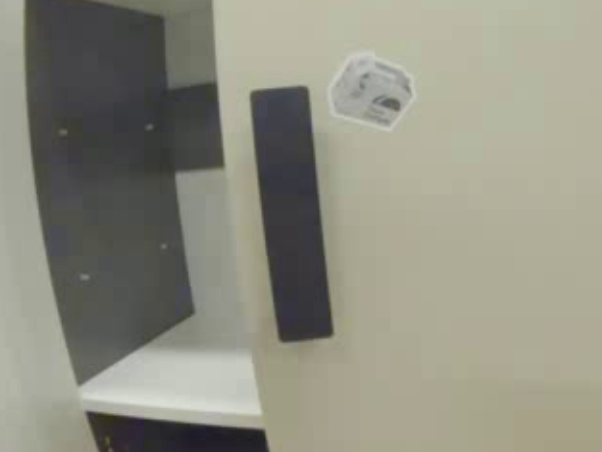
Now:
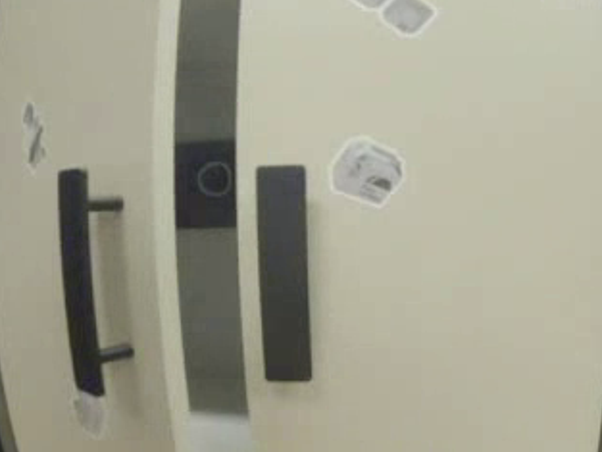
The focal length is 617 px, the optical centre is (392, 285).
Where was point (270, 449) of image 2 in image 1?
[291, 379]
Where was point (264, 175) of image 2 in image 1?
[259, 100]
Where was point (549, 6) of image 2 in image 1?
out of view
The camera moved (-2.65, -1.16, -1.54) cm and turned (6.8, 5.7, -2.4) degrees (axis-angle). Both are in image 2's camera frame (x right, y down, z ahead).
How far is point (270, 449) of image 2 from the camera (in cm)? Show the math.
Match in image 1: (291, 379)
Lens distortion: too large to triangulate
Depth ≈ 38.5 cm
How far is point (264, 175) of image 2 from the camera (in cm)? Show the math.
Match in image 1: (259, 100)
Lens distortion: too large to triangulate
Depth ≈ 34.6 cm
